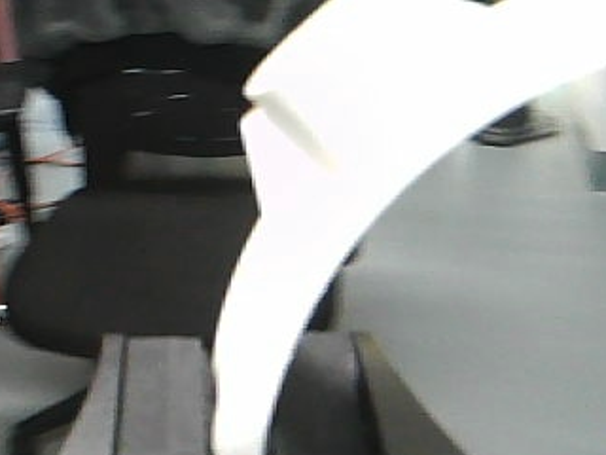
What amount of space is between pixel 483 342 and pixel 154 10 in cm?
94.6

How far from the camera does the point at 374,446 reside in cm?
9.0

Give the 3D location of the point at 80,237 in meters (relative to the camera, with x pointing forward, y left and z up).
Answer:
(1.500, 0.358, -0.017)

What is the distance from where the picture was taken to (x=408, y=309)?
2.06 meters

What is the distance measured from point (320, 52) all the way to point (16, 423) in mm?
1643

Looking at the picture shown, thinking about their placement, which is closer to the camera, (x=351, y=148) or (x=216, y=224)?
(x=351, y=148)

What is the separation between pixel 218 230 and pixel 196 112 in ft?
0.78

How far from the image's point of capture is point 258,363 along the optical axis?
92 millimetres

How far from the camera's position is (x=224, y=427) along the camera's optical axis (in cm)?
9.1

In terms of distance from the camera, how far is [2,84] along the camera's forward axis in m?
1.37

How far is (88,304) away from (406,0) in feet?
4.18

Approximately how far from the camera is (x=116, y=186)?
1.69m

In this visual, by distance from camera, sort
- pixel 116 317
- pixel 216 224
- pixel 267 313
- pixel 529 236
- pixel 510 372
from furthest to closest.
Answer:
pixel 529 236 > pixel 510 372 > pixel 216 224 > pixel 116 317 > pixel 267 313

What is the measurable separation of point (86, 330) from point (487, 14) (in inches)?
49.11

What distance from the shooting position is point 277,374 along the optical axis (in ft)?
0.30

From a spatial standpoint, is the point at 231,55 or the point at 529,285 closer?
the point at 231,55

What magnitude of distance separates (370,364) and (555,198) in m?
2.46

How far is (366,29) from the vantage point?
0.369 feet

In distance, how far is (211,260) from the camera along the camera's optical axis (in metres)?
1.44

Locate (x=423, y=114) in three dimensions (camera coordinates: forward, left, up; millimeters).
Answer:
(93, -12, 11)

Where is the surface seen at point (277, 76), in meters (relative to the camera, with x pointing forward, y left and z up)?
(0.114, 0.003, 0.019)

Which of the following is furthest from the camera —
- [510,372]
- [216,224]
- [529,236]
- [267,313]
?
[529,236]

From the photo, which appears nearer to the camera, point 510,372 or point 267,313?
point 267,313
